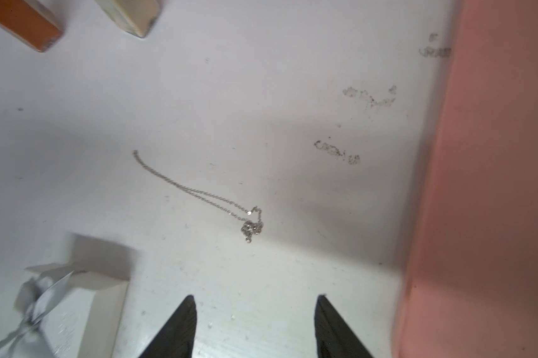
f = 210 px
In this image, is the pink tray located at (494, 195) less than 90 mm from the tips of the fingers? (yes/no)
No.
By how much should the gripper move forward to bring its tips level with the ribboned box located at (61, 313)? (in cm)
4.0 cm.
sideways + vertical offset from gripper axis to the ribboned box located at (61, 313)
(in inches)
Left 5.8 in, down 2.6 in.
